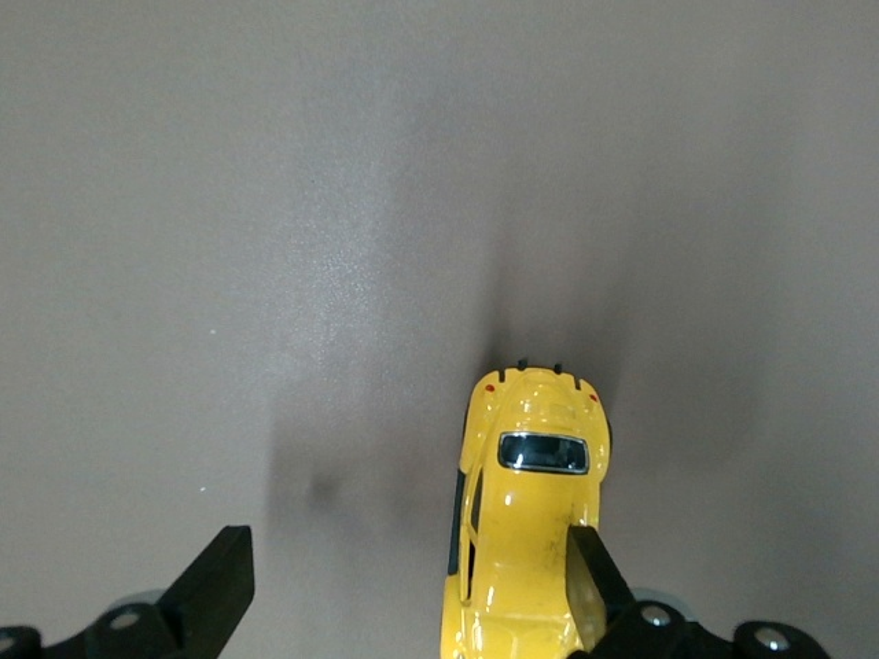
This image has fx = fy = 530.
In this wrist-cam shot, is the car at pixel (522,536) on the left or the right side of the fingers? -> Right
